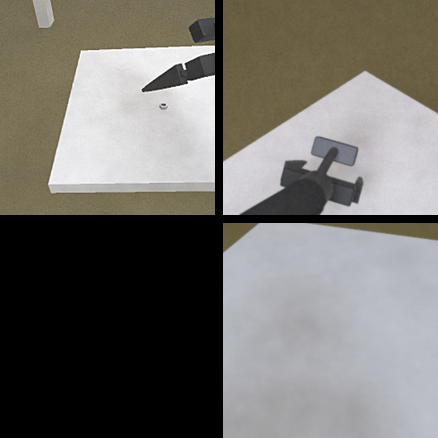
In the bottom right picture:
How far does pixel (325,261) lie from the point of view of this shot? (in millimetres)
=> It's 350 mm away.
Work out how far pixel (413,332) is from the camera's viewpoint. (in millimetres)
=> That's 265 mm.
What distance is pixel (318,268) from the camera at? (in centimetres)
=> 34 cm or so.
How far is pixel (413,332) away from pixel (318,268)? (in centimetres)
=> The distance is about 13 cm.
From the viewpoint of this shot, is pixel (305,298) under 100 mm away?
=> No.
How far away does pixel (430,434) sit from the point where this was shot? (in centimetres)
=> I'd say 20 cm.
